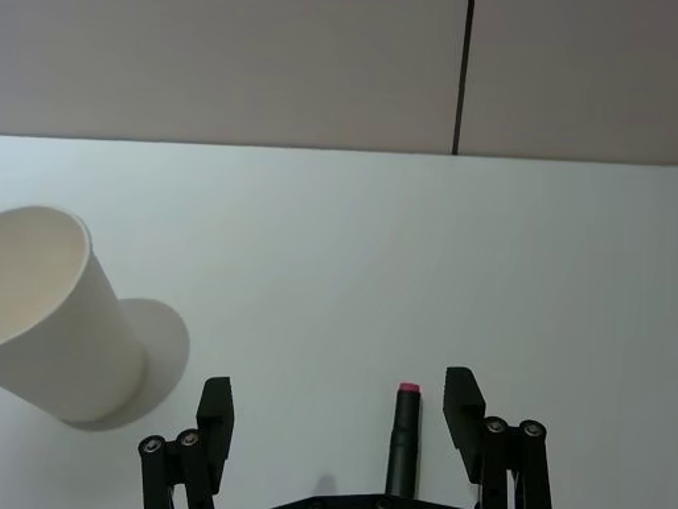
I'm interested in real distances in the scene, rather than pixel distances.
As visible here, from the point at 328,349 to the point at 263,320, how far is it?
0.051 metres

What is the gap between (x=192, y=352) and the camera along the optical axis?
357 mm

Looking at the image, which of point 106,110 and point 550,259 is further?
point 106,110

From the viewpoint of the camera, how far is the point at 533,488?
128mm

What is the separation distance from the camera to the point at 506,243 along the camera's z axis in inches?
15.76

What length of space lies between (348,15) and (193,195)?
19.7cm

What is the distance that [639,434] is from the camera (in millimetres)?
319

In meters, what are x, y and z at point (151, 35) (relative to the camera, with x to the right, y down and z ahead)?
(-0.152, -0.178, 0.409)

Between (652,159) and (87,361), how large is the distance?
44.5 centimetres

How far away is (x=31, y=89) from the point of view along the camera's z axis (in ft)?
1.556

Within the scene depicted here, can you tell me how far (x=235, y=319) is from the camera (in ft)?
1.219

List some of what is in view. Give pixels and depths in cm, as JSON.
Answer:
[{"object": "pen", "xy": [402, 446], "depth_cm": 29.2}]

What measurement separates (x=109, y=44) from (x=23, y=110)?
146 millimetres

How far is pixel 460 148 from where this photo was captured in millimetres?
453

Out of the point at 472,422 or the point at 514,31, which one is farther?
the point at 514,31

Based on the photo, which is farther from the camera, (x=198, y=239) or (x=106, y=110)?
(x=106, y=110)

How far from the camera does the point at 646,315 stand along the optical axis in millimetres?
361

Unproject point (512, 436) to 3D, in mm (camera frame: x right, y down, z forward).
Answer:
(47, 49, 143)
